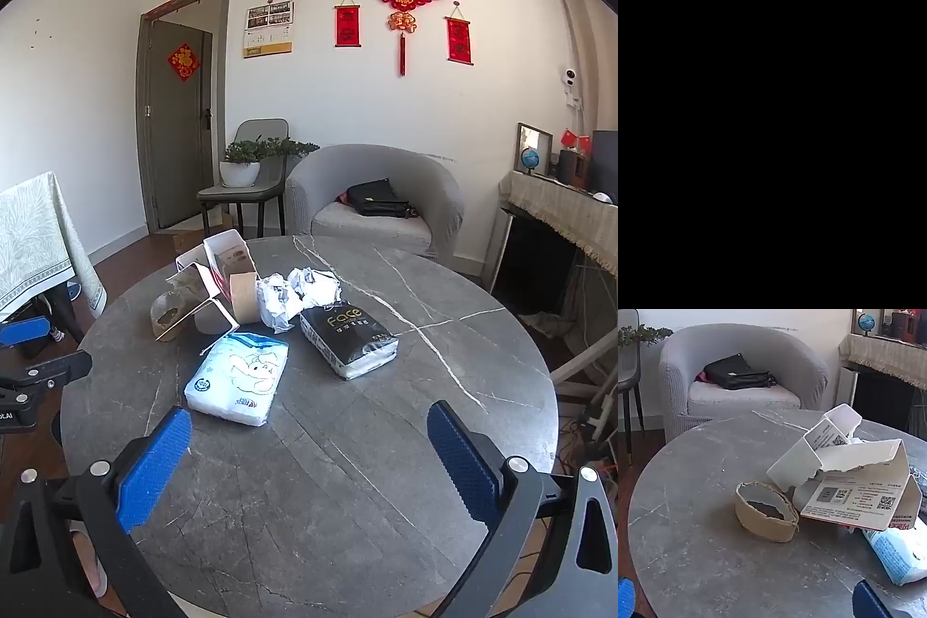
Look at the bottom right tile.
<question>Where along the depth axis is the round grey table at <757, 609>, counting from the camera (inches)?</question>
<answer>Close to 5.6 in.</answer>
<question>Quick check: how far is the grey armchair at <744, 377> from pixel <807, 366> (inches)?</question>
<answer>They're about 11.9 in apart.</answer>
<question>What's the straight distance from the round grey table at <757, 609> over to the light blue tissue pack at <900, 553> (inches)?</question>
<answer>Just about 4.1 in.</answer>
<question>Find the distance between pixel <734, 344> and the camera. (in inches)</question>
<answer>Close to 56.7 in.</answer>
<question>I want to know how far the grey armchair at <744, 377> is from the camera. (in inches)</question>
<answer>About 49.1 in.</answer>
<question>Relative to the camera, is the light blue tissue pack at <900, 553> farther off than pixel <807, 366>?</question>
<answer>No.</answer>
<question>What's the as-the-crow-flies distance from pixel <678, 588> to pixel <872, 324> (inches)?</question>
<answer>roughly 72.2 in</answer>
